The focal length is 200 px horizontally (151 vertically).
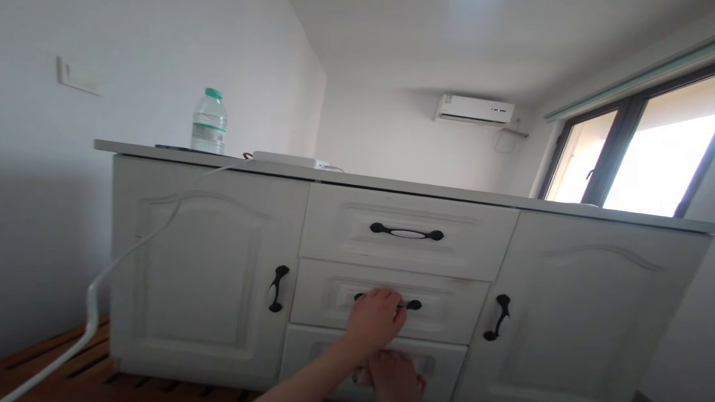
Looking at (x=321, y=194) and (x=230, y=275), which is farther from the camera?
(x=230, y=275)

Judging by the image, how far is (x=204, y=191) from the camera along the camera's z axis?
1.438 ft

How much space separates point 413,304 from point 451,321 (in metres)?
0.10

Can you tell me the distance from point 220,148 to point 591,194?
2.57 m

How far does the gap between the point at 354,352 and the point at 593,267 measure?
494 millimetres

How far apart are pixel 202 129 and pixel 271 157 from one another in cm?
25.0

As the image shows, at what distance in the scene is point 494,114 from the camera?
86.27 inches

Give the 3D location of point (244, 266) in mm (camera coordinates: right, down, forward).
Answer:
(-233, 187, 455)

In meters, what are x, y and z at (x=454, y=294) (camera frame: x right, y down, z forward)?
(0.202, 0.259, 0.378)

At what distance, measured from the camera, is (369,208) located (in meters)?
0.39

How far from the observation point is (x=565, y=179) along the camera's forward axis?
1993mm

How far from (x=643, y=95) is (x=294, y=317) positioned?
8.847ft

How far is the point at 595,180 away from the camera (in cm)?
149.9

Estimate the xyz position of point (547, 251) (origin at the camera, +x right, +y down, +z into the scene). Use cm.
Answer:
(37.9, 13.4, 34.4)

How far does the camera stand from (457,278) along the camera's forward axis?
1.228 ft

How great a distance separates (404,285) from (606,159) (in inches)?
92.52

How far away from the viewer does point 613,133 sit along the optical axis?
4.599 ft

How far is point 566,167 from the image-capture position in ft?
6.69

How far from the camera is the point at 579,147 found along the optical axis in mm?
1889

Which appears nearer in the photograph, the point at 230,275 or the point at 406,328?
the point at 406,328
